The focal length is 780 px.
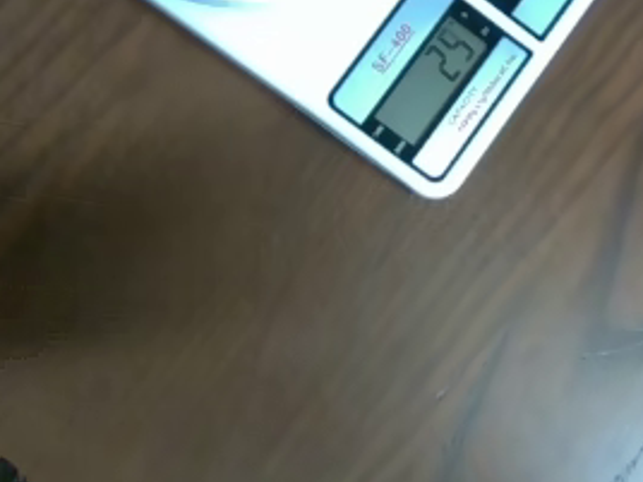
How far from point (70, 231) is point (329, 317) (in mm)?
111

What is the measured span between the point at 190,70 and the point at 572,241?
17.4 cm

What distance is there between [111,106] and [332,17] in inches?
3.95

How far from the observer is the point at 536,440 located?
0.998 ft

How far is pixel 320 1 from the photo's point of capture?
1.019 feet

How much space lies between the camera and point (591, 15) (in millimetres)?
323

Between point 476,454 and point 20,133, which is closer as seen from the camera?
point 476,454

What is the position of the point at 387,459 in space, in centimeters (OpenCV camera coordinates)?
(2.7, 8.7, 30.9)

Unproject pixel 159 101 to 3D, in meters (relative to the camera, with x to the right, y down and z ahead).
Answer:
(-0.066, -0.058, 0.335)

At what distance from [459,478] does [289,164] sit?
145mm

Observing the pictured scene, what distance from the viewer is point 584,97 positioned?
0.320 m

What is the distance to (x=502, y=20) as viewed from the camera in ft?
1.015

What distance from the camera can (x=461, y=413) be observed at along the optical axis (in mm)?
308

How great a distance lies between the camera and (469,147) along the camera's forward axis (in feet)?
1.005

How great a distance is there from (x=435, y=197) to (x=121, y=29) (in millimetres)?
151

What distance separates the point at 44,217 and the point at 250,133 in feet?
0.296

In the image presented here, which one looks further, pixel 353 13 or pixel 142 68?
pixel 142 68

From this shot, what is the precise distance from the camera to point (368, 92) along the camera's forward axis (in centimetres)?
30.7

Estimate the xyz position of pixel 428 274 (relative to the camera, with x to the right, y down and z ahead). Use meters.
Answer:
(0.044, 0.014, 0.316)

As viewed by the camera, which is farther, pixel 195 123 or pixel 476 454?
pixel 195 123

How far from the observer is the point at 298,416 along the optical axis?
314 millimetres
